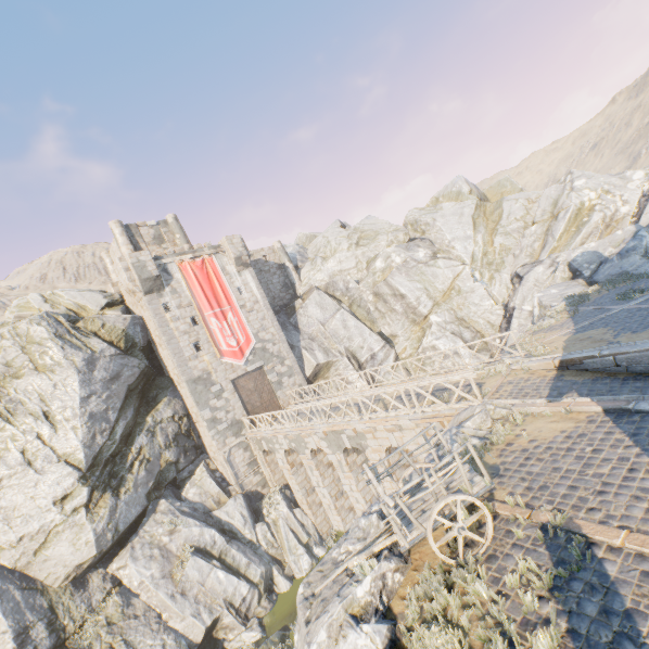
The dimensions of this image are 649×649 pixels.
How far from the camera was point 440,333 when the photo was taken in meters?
29.7

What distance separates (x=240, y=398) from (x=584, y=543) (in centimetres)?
2307

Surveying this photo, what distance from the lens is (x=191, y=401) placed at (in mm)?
24007

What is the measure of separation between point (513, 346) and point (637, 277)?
26.7 feet

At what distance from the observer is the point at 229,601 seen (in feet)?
61.4

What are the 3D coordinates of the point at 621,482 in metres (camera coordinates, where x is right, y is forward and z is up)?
(5.38, 6.26, -2.87)

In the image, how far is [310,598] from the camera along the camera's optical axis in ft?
21.4

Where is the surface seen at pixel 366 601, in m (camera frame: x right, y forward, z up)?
(0.70, 5.79, -4.68)

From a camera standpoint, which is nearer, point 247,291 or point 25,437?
point 25,437

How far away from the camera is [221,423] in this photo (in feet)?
79.6

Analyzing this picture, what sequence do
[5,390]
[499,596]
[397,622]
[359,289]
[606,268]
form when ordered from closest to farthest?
[499,596] < [397,622] < [5,390] < [606,268] < [359,289]

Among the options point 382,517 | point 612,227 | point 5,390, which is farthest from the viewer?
point 612,227

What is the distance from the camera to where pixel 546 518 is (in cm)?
616

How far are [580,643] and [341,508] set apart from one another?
1807 centimetres

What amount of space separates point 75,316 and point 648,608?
29.2m

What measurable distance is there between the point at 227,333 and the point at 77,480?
12421 mm

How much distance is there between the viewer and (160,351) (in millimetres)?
25129

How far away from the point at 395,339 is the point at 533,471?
81.3ft

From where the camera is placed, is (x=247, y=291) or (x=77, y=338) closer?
(x=77, y=338)

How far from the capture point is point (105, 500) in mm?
18885

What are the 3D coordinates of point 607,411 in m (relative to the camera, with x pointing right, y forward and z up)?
(6.90, 8.45, -2.14)

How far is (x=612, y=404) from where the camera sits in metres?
8.38

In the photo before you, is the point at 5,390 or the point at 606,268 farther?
the point at 606,268
